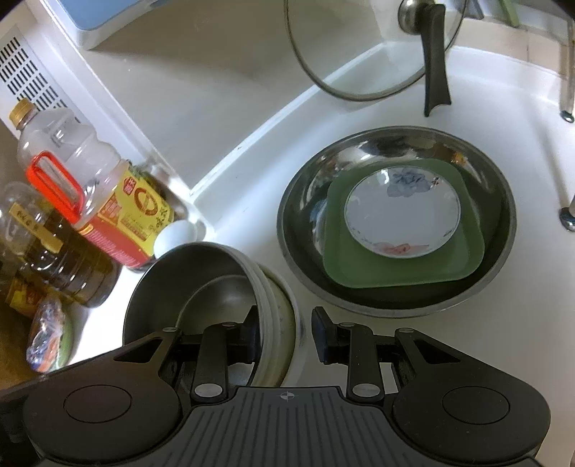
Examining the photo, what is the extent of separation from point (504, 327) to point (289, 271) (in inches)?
7.77

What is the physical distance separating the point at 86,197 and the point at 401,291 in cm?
33.3

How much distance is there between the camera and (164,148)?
0.830 ft

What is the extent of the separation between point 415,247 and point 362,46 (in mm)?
399

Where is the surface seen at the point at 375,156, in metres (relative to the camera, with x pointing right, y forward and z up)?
(0.092, 0.255, 0.095)

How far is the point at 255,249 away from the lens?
11.18 inches

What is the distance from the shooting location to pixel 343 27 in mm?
321

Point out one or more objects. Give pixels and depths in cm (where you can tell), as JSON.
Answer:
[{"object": "green square plate", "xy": [449, 266], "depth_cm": 17.7}, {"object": "wide steel basin", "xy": [395, 151], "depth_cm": 25.1}, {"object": "wrapped packet", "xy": [49, 334]}, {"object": "small white flowered plate", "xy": [403, 214], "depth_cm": 22.6}]

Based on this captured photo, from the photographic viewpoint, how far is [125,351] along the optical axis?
0.069 m

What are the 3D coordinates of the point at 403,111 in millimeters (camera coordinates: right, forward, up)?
(171, 327, 198)

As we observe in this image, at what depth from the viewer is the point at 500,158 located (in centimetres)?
22.0

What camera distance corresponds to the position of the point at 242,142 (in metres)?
0.314

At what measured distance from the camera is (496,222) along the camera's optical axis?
0.166m

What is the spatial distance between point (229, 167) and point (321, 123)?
16.0 cm

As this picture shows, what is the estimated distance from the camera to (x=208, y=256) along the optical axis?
15.6 cm

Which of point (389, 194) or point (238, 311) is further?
point (389, 194)

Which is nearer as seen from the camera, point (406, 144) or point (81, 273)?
point (406, 144)

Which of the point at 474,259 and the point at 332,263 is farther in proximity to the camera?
the point at 332,263
